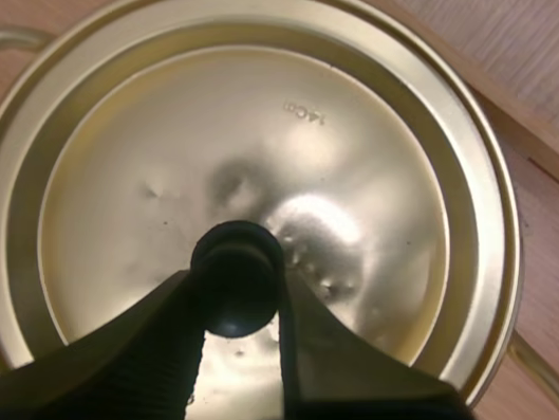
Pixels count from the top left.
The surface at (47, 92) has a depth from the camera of 13.0cm.
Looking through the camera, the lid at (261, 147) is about 14.3cm away.
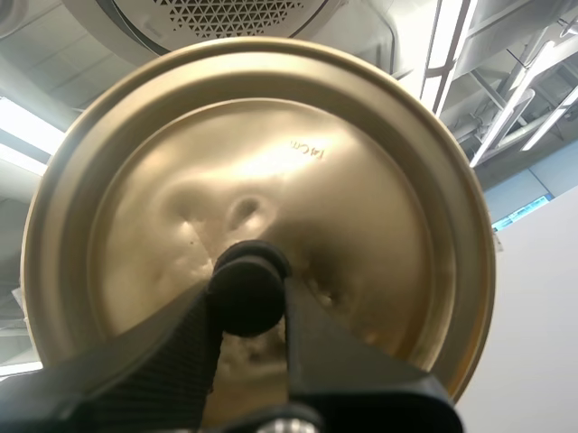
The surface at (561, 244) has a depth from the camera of 42.9cm.
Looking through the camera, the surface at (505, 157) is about 282.8cm away.
